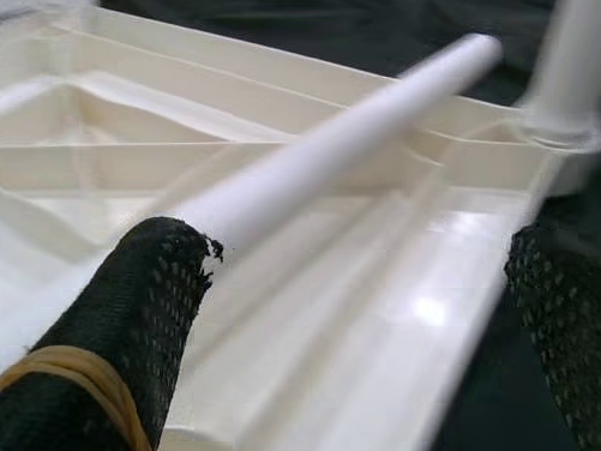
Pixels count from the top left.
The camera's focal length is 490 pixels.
Question: Which sits in front relative to the camera, the surface at column 532, row 190 or the loose leg near column 334, row 146?
A) the loose leg near column 334, row 146 B) the surface at column 532, row 190
Answer: A)

Question: Which would the camera see as farther away: the surface at column 86, row 211 or the surface at column 539, row 302?
A) the surface at column 86, row 211 B) the surface at column 539, row 302
Answer: A)

Question: what is distance of the surface at column 263, row 335 to the camera
A) 183 mm B) 84 mm
Answer: A)

Question: Let me check the distance from the loose leg near column 334, row 146 to the surface at column 421, row 16.
A) 131 mm B) 329 mm C) 208 mm D) 83 mm
Answer: B)

Question: Between the surface at column 580, row 298 and the surface at column 532, row 190, what's the distance?
A) 174 mm B) 120 mm C) 83 mm
Answer: A)

Question: Is it the surface at column 464, row 120 or the surface at column 421, row 16 that's farther from the camera?
A) the surface at column 421, row 16 B) the surface at column 464, row 120
Answer: A)

Question: Tell me the distance from the viewpoint to the surface at column 580, row 298.
A) 75 mm B) 47 mm
Answer: A)

Question: How far does the surface at column 263, row 335 sit from the surface at column 464, row 120?
A) 116 mm B) 169 mm C) 246 mm
Answer: B)

